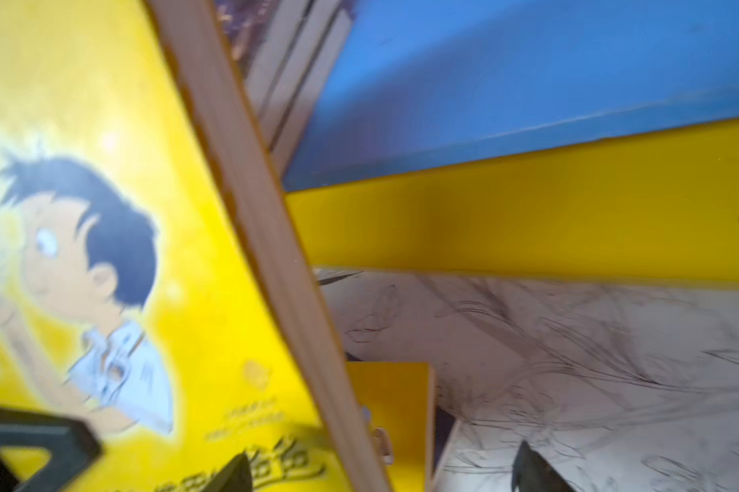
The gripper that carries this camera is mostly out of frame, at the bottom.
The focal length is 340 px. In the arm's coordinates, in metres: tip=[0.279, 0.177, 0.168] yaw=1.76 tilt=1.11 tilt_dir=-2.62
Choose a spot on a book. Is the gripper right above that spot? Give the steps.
Book: pixel (116, 296)
Going straight down, the gripper lands at: (522, 485)
Offset right in the picture ≈ -0.052 m
Offset up in the picture ≈ 0.042 m
Picture right, in the arm's axes = (cos(yaw), sin(yaw)) = (cos(1.76), sin(1.76)) = (-0.188, 0.982)
Picture up, in the arm's axes = (-sin(yaw), cos(yaw)) = (-0.982, -0.188)
Move = offset right × picture right + offset up × picture up = -0.052 × (-0.188, 0.982) + 0.042 × (-0.982, -0.188) = (-0.031, -0.059) m
Goal = tip + move = (0.279, 0.177) + (-0.031, -0.059) = (0.248, 0.118) m
Distance to move = √((-0.031)² + (-0.059)²) = 0.067 m
Lined up (within 0.02 m)? 0.067 ≥ 0.02, so no
